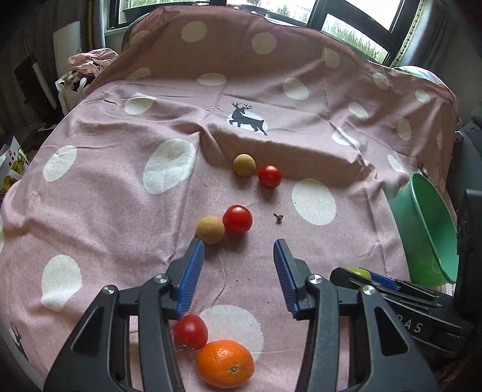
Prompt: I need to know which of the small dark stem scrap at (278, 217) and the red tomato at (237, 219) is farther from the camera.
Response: the small dark stem scrap

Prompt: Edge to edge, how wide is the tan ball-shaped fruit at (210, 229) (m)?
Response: 0.027 meters

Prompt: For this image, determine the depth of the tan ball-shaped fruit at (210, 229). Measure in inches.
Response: 6.2 inches

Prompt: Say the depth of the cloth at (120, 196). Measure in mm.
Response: 169 millimeters

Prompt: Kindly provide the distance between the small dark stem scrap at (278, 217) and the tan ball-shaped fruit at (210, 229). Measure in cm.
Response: 8.0 centimeters

